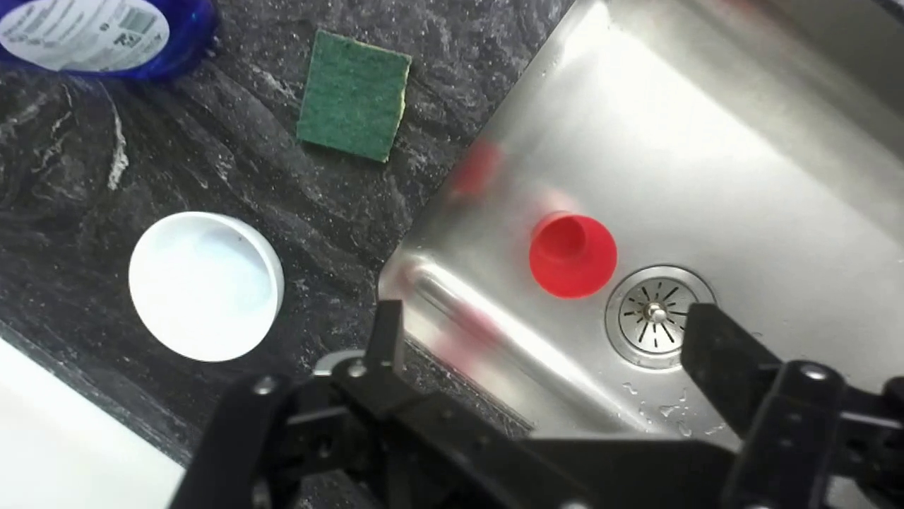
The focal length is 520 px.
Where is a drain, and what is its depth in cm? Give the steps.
Location: (657, 292)
Edges: (628, 359), (679, 268)
Span in pixels = sqrt((679 - 628)^2 + (359 - 268)^2) = 104 px
Real span ≈ 11.3 cm
Distance from the camera = focal length * real span / span in pixels = 520 * 11.3 / 104 = 56.5 cm
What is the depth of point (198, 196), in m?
0.42
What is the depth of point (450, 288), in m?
0.54
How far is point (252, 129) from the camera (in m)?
0.41
